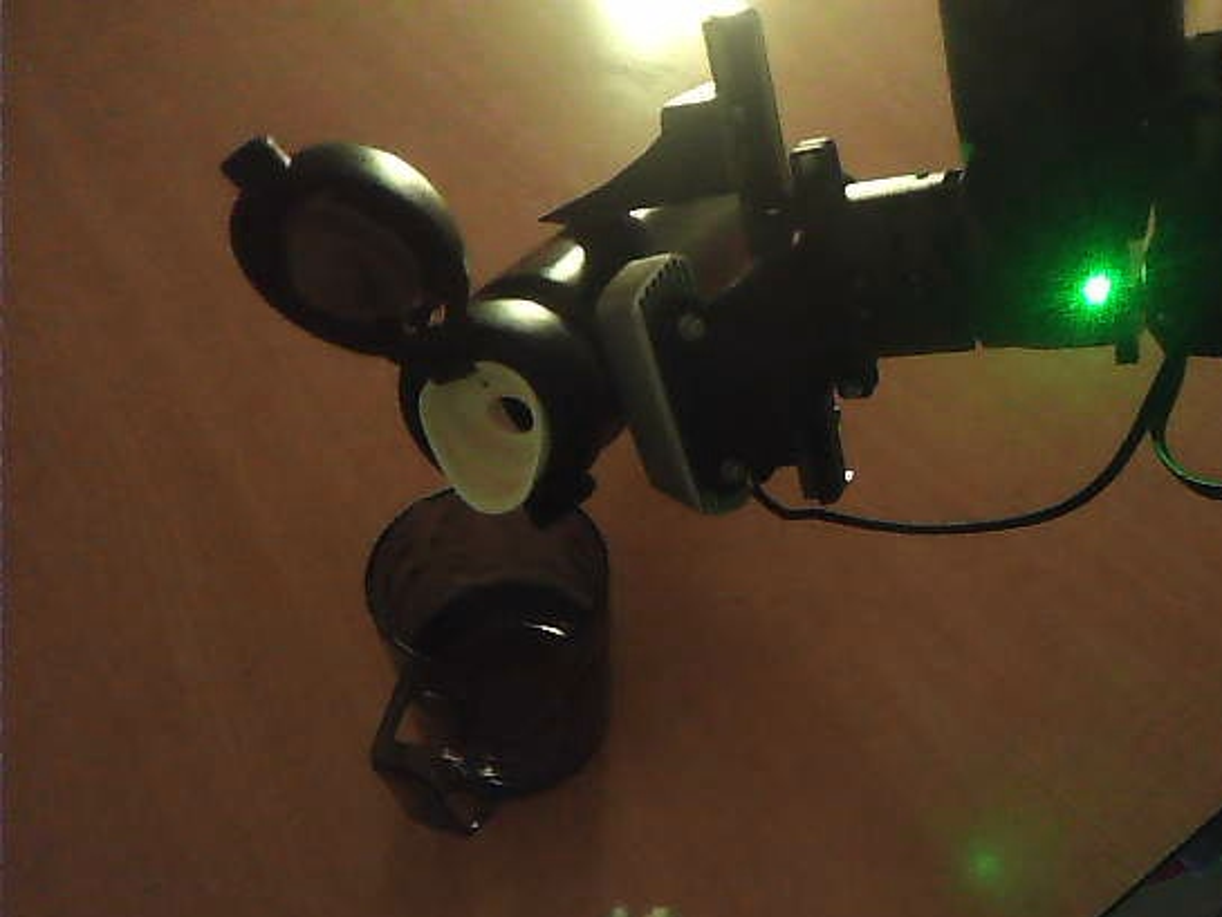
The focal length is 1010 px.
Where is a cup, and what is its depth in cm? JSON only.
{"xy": [485, 604], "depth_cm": 39.0}
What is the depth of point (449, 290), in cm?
27.4
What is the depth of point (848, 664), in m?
0.428
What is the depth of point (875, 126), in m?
0.696
